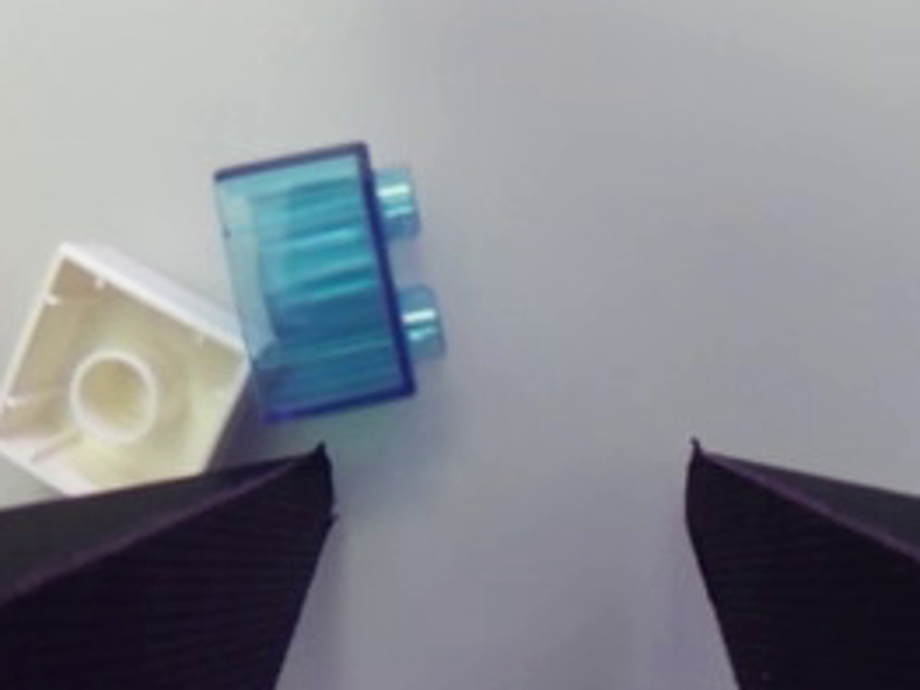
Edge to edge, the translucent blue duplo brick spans 2 cm.
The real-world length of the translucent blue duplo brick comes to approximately 3 cm.
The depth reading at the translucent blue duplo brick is 9 cm.
